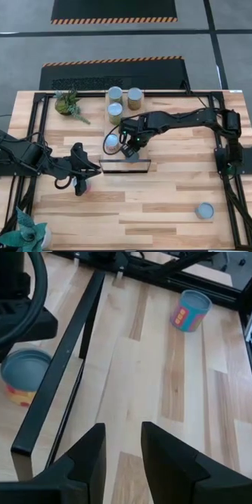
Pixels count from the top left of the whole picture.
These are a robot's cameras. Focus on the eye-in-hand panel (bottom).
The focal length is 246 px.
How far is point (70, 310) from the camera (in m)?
0.479
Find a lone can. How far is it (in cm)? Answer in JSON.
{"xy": [191, 310], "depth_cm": 47.2}
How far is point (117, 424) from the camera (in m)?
0.354
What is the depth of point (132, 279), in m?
0.594
